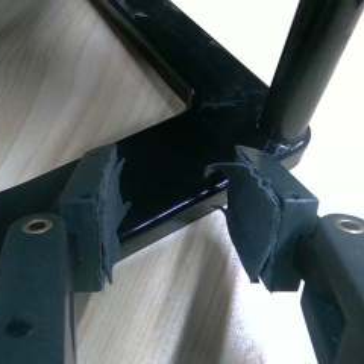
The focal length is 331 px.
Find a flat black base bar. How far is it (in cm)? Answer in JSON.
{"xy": [166, 188], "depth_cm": 10.2}
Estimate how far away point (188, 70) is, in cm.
14.5
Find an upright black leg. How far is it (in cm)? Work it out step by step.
Location: (302, 69)
Edge pixels: (282, 51), (331, 75)
Span in pixels = sqrt((331 - 282)^2 + (75 - 51)^2) = 55 px
Real span ≈ 1.5 cm
Distance = focal length * real span / span in pixels = 331 * 1.5 / 55 = 9.0 cm
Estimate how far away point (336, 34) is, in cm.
8.1
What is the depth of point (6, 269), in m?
0.06
